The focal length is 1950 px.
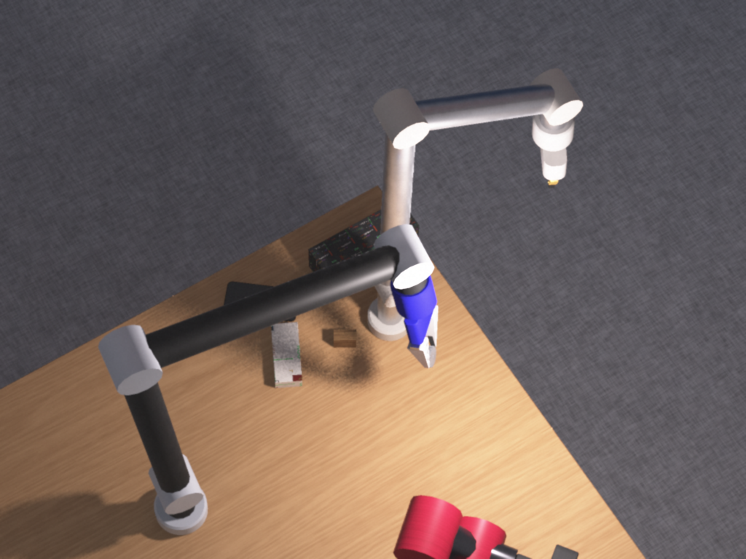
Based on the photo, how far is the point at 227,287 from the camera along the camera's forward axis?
377.0 cm

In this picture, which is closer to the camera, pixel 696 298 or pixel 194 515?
pixel 194 515

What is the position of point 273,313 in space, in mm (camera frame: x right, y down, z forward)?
(-156, 53, 3060)

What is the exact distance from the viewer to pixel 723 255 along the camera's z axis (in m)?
4.860

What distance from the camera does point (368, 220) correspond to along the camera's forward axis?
12.361 ft

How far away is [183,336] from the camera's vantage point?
297.1 centimetres

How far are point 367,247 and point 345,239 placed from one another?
0.147ft

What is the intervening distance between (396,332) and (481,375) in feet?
0.593

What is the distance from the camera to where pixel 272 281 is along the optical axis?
12.425 ft

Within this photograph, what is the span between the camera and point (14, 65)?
508.5cm

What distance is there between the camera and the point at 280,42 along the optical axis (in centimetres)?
512.8

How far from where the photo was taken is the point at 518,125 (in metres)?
5.022

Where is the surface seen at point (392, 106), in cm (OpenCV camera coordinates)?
(3.0, -27.1, 306.3)

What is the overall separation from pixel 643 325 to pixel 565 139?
149.4 centimetres

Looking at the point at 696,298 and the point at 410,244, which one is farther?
the point at 696,298

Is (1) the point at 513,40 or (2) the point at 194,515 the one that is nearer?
(2) the point at 194,515

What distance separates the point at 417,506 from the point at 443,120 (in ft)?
2.154
